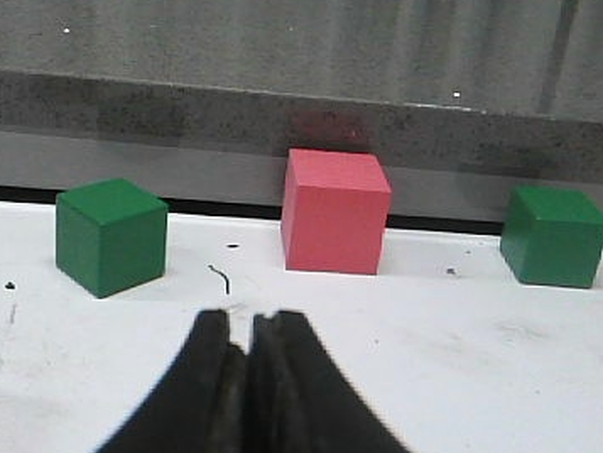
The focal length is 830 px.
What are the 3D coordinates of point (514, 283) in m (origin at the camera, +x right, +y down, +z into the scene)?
(0.139, 0.037, 0.554)

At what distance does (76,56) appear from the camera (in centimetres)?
57.1

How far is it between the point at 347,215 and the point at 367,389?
123 mm

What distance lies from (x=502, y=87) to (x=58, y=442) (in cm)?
41.9

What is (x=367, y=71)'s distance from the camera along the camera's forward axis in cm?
62.3

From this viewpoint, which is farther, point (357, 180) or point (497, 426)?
point (357, 180)

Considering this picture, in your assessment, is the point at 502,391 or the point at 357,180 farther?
the point at 357,180

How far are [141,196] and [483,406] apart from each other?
223mm

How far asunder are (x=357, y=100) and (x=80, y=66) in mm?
190

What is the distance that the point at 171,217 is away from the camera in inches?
22.62

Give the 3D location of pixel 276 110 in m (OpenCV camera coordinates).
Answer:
(-0.017, -0.078, 0.556)

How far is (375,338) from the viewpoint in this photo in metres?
0.474

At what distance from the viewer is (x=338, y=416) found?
91mm

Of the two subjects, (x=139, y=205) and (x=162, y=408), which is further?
(x=139, y=205)

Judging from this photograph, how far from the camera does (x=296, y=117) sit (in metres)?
0.560

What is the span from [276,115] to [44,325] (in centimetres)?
21.0

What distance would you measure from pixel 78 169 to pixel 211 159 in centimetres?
9.4

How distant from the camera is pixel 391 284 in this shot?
20.91 inches

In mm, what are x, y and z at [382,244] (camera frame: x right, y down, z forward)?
(56, 12, 579)

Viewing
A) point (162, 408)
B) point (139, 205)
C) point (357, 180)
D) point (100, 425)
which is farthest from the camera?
point (357, 180)

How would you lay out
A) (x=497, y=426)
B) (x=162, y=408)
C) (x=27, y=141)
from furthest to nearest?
(x=27, y=141), (x=497, y=426), (x=162, y=408)

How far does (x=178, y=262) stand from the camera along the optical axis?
52.1 centimetres

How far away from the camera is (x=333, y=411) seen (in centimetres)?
9.2
